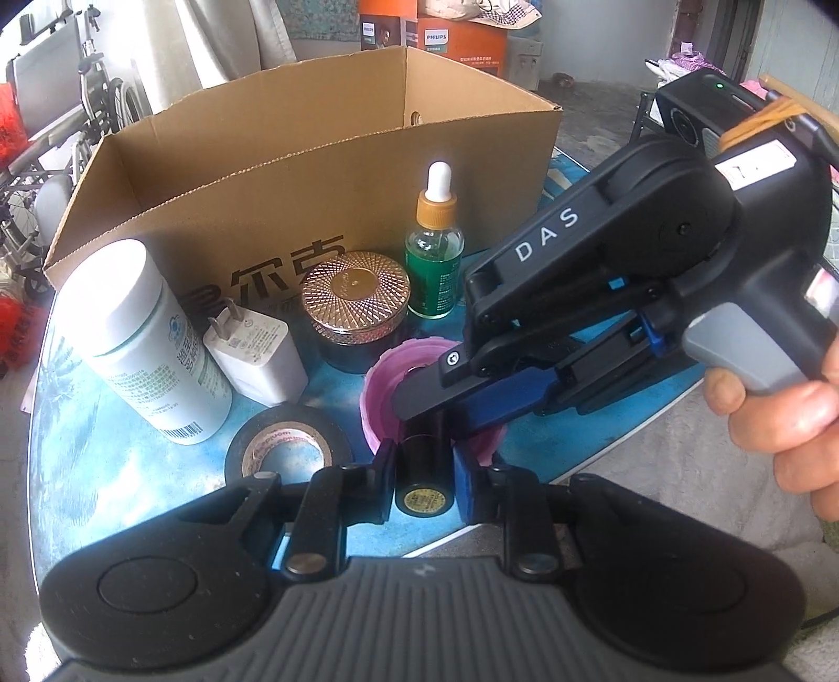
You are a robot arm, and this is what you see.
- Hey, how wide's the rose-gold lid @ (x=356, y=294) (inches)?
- Close to 2.2 in.
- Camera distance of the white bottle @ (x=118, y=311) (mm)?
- Maybe 116 mm.
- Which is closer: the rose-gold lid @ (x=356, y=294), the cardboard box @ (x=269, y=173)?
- the cardboard box
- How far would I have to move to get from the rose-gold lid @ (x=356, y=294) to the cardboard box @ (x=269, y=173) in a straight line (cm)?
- About 7.8 cm apart.
